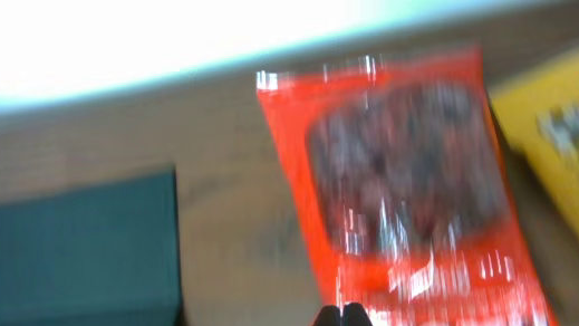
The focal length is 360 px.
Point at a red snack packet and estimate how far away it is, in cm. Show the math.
Pixel: (383, 128)
Edges: (315, 273), (512, 207)
Apparent size = sqrt((512 - 315)^2 + (273 - 207)^2) = 208 px
Physical size: about 8.6 cm
Depth = focal length * physical size / apparent size = 360 * 8.6 / 208 = 14.9 cm
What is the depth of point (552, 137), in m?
0.155
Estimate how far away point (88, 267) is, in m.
0.223
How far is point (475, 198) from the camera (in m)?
0.149
